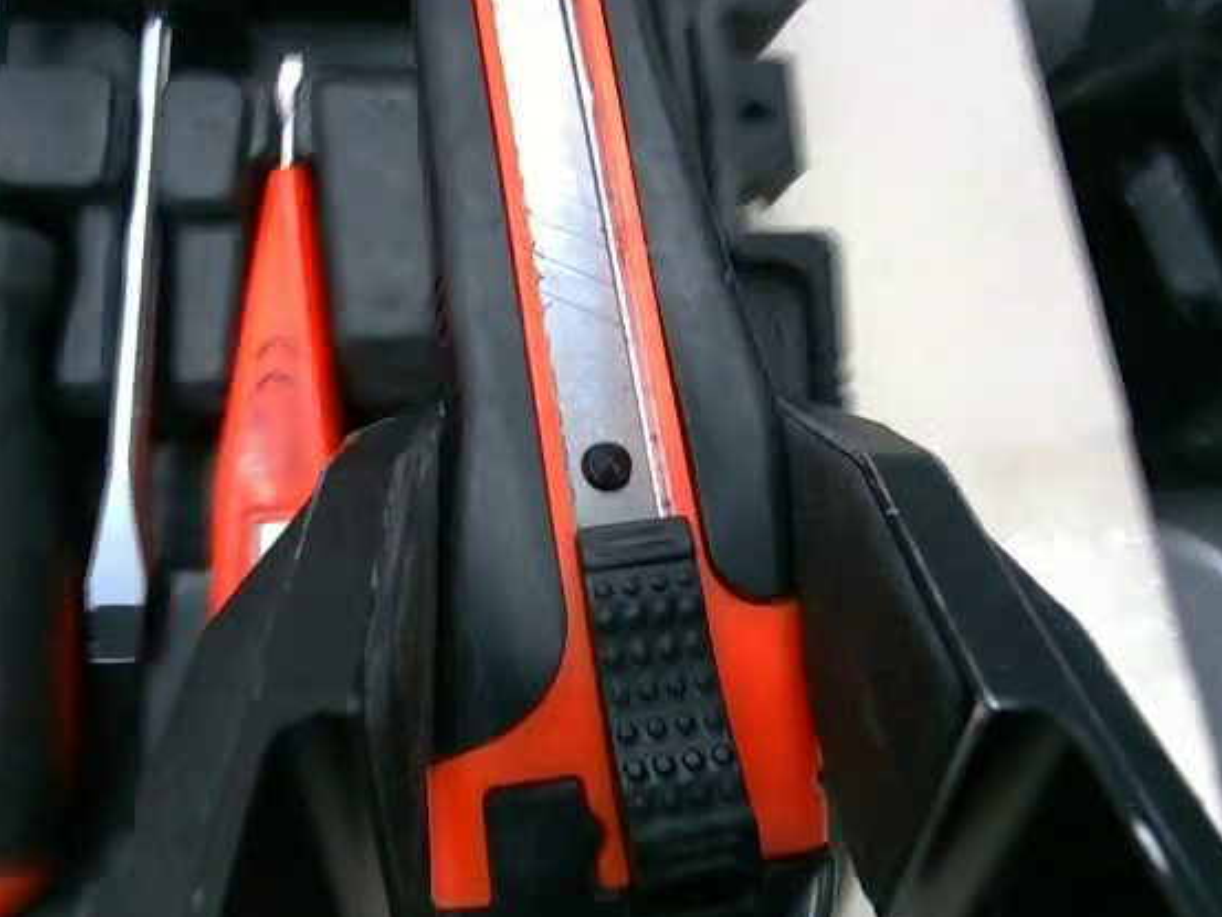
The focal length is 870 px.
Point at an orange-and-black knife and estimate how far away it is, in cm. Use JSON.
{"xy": [626, 677], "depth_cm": 8.0}
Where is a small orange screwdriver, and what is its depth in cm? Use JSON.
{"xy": [281, 434], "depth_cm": 12.3}
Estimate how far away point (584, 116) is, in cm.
10.1
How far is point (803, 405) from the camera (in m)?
0.09
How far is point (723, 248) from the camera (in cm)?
9.8
